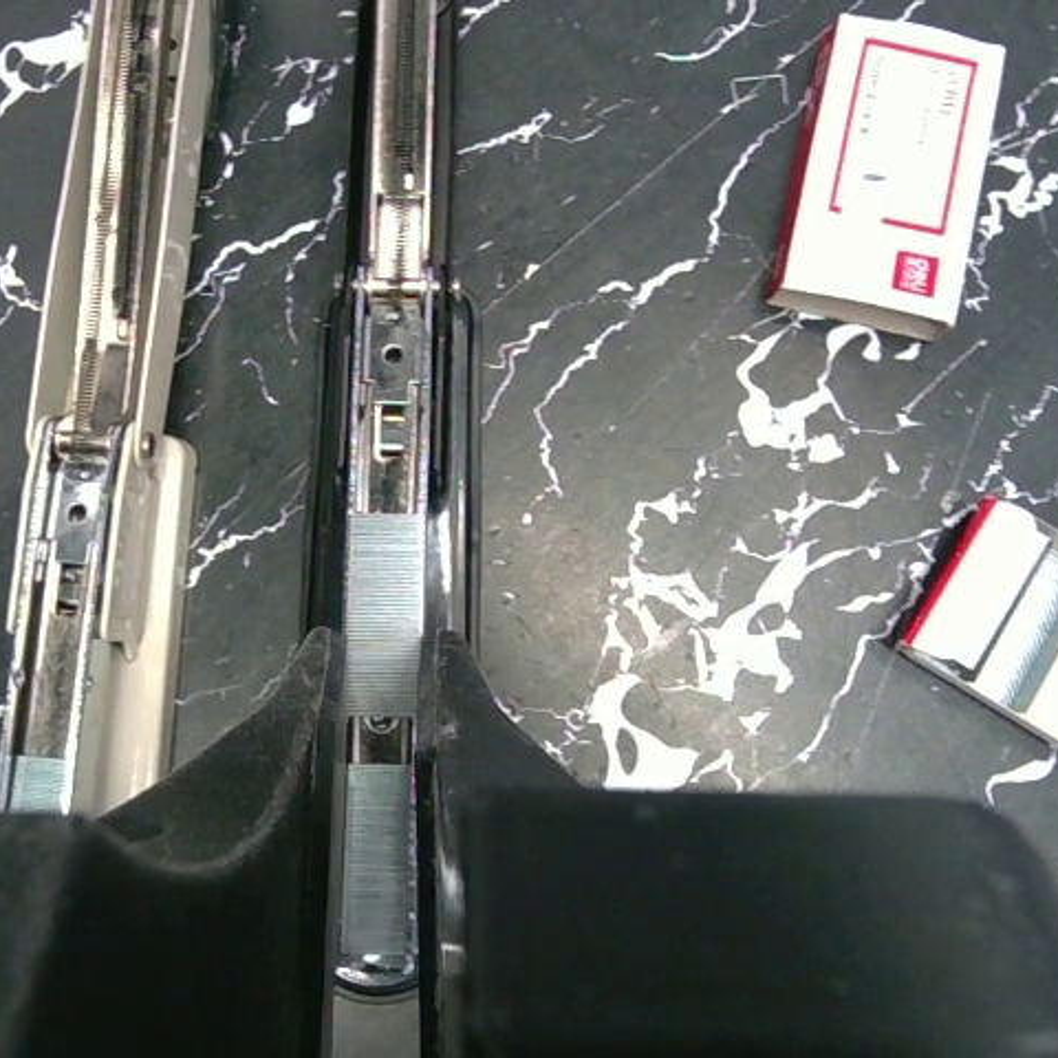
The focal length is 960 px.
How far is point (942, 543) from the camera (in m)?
0.21
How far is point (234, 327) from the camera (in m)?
0.23
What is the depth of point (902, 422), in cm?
21.8
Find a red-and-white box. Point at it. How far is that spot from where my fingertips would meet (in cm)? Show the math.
Where the fingertips would meet: pixel (387, 652), depth ≈ 14.9 cm
Red-and-white box: pixel (907, 78), depth ≈ 21.6 cm
Ahead = object depth - fingertip depth = 21.6 - 14.9 = 6.7 cm
Right of the fingertips ≈ 11.5 cm
Down from the fingertips ≈ -12.3 cm
Straight-line distance = sqrt(ahead^2 + right^2 + down^2) = sqrt(6.7^2 + 11.5^2 + (-12.3)^2) = 18.1 cm
